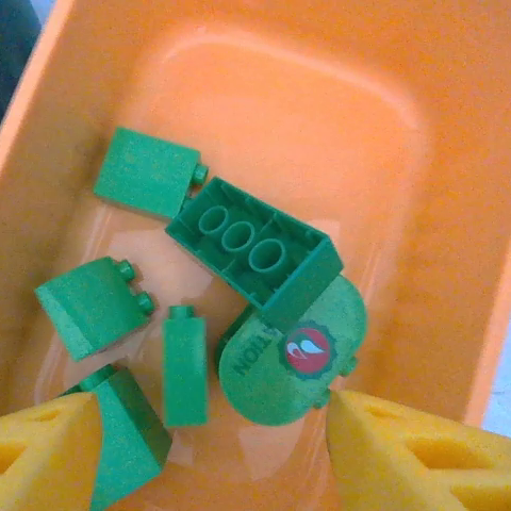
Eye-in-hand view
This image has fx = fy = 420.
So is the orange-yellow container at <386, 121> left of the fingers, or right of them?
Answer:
right
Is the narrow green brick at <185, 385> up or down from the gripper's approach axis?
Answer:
down
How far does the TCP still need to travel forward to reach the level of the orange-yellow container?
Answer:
0.130 m
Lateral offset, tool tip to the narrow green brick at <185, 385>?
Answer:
0.009 m left
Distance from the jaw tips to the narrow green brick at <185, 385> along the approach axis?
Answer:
0.049 m
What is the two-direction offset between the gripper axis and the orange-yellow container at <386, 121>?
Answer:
0.080 m right, then 0.044 m up
